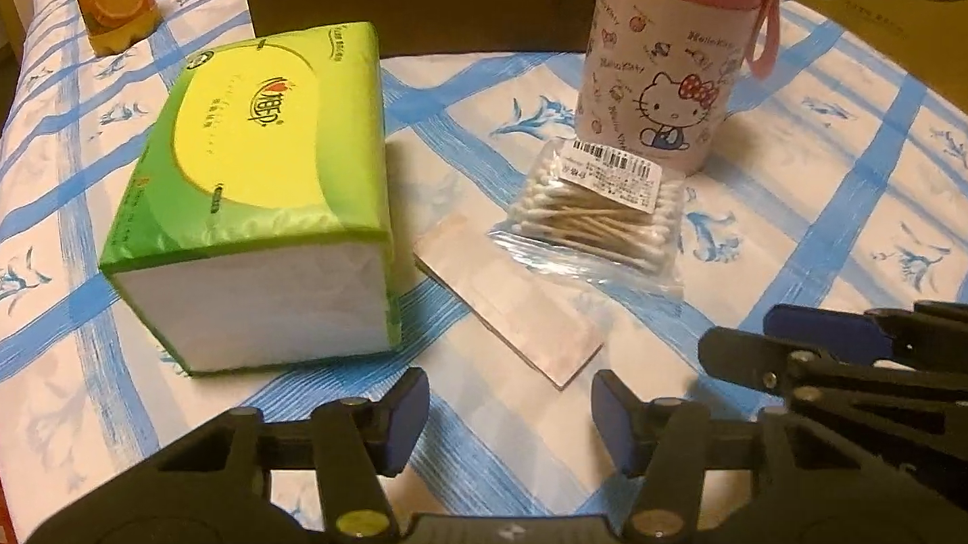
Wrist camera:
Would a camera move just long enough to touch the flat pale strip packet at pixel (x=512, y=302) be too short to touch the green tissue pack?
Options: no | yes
no

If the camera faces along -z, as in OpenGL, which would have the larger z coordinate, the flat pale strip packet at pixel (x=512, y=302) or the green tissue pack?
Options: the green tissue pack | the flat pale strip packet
the green tissue pack

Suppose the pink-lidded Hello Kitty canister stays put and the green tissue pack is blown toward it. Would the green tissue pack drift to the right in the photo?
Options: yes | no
yes

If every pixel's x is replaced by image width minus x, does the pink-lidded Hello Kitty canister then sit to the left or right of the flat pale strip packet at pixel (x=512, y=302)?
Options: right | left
left

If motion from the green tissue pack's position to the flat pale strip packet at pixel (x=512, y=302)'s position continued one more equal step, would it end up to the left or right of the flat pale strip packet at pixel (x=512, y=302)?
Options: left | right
right

